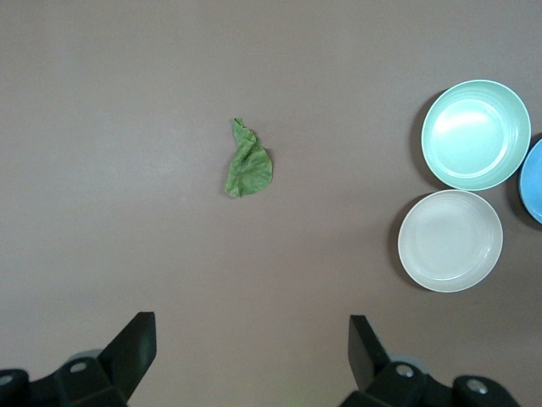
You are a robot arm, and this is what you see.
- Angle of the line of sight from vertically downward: 6 deg
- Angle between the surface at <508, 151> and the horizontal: 25 deg
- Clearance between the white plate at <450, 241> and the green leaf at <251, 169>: 10.2 inches
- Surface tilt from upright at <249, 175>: 71 deg
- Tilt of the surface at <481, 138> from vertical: 89 deg
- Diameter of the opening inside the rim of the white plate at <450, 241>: 7.2 inches
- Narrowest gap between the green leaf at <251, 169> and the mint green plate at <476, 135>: 10.9 inches
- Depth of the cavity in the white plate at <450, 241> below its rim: 0.5 inches
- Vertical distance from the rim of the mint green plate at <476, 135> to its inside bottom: 0.6 inches
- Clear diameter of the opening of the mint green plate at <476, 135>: 7.2 inches
